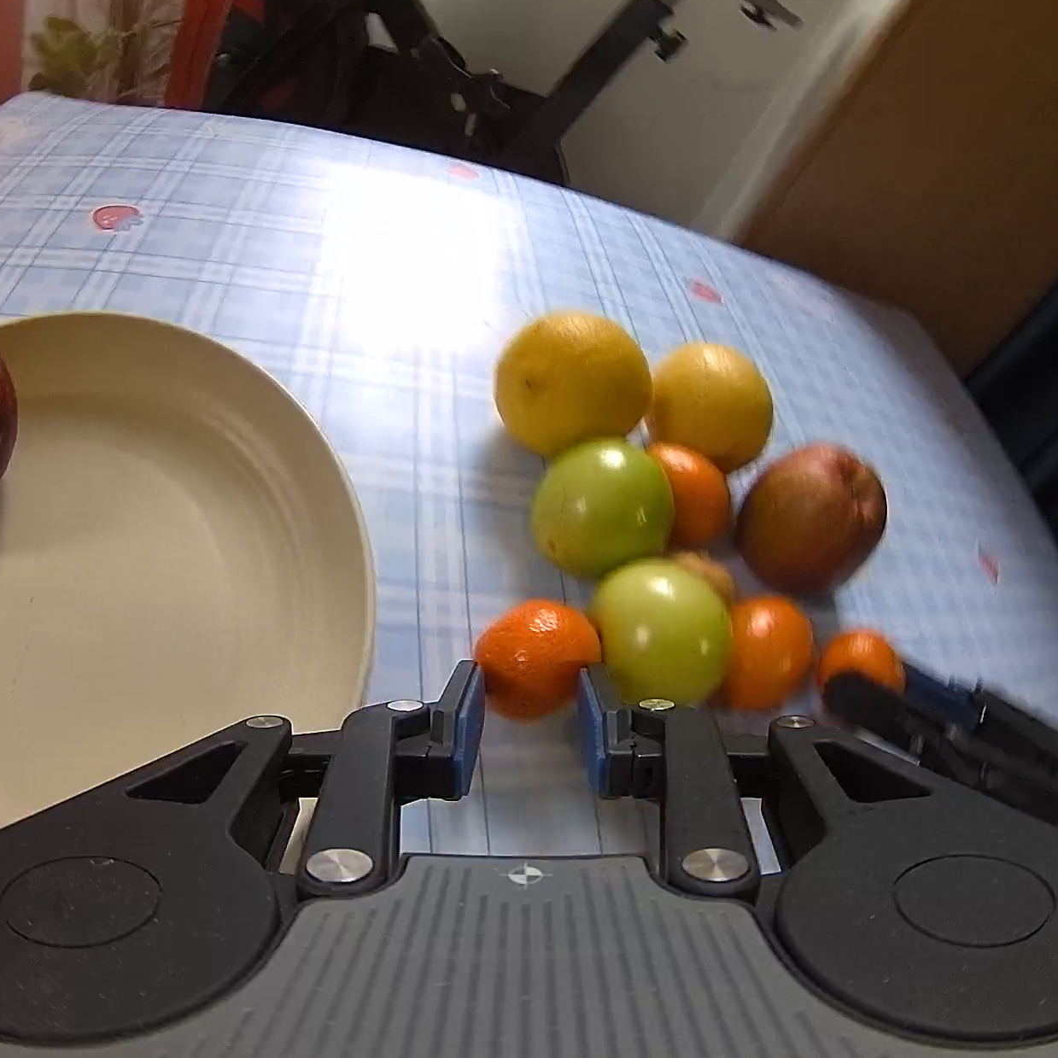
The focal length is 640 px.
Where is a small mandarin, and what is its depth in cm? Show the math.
Pixel: (536, 657)
Opposite edges: (514, 608), (563, 707)
Apparent size = √((563 − 514)² + (707 − 608)²) = 110 px
Actual size ≈ 2.7 cm
Distance from the camera = focal length × actual size ÷ apparent size = 640 × 2.7 ÷ 110 = 15.7 cm
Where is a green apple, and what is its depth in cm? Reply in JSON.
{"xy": [660, 632], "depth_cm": 17.0}
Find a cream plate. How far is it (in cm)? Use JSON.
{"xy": [113, 546], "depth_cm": 15.8}
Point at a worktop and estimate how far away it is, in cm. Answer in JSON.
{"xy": [370, 230], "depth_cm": 29.3}
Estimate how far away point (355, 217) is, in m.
0.295
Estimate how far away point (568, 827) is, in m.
0.172
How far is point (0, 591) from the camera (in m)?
0.135
